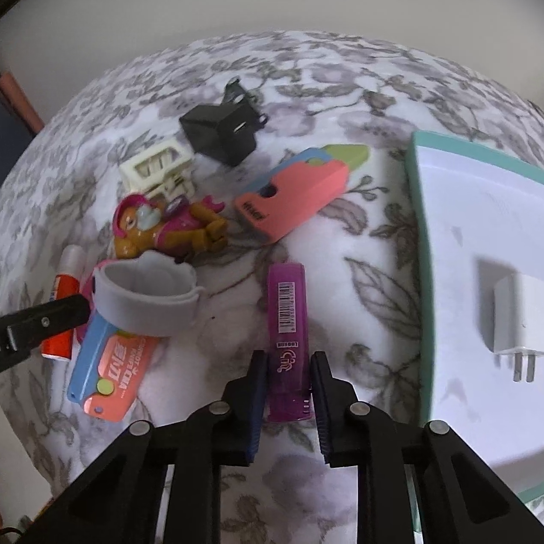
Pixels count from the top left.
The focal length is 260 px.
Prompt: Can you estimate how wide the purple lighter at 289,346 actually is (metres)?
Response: 0.018m

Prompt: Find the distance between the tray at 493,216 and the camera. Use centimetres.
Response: 14.0cm

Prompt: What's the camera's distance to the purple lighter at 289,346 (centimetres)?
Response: 11.9cm

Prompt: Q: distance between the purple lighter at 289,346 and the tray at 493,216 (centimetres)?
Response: 16.8cm

